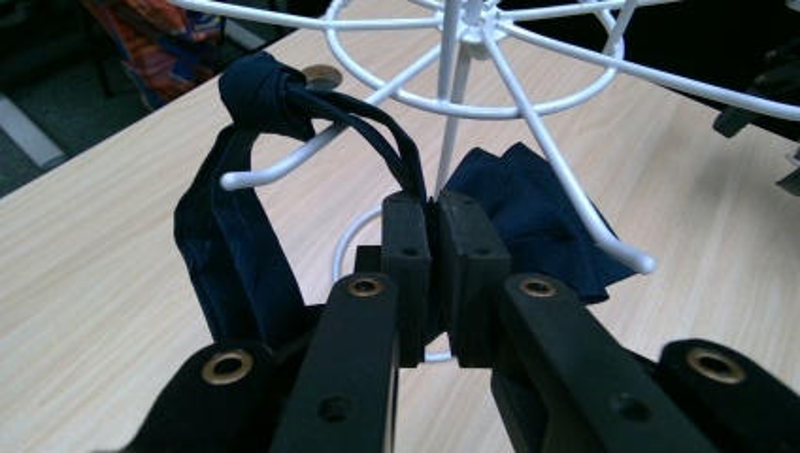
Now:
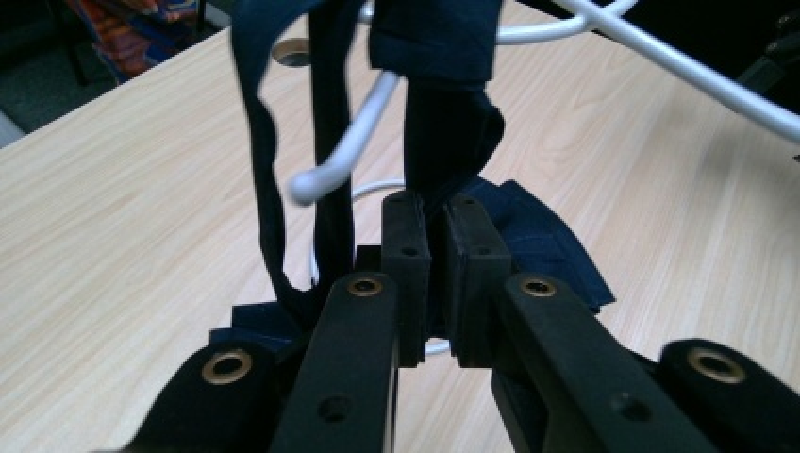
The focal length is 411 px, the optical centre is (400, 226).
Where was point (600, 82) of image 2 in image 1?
[603, 107]
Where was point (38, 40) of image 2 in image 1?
[68, 55]
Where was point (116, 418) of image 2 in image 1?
hidden
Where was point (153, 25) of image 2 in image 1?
[180, 44]
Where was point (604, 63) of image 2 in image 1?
[607, 89]
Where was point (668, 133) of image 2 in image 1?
[667, 157]
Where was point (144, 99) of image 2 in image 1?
[181, 121]
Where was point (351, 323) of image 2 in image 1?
on the gripper
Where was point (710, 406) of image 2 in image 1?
on the gripper
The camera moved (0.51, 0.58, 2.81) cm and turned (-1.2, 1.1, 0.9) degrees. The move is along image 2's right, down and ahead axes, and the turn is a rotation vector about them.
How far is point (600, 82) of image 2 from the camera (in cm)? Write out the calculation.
Same point in image 1: (603, 107)
Lens distortion: small
Corrected for the turn = (603, 107) rotated by (1.2, -1.1, -0.9) degrees = (593, 96)
Disparity in y = 96 - 82 = 14 px
Pixels from centre = 96 - 226 = -130 px
Depth = (focal length * move down - pixels from centre * move ahead) / disparity = (411 * 0.58 - (-130) * 2.81) / 14 = (238.38 - (-365.3)) / 14 = 603.68 / 14 = 43.1 cm
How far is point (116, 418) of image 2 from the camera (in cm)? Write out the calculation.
Same point in image 1: hidden, so can't triangulate
Estimated depth: about 21.9 cm
